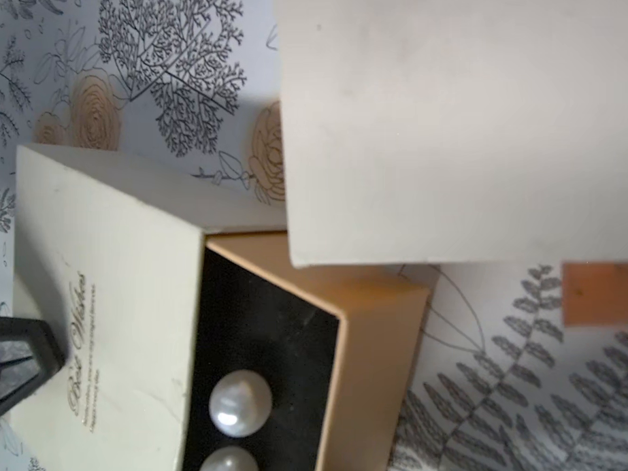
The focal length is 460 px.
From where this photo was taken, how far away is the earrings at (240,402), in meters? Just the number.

0.117

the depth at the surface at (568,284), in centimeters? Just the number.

7.9

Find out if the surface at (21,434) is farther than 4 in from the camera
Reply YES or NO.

YES

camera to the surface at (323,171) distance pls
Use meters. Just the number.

0.075

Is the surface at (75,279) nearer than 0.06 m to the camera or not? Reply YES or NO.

NO

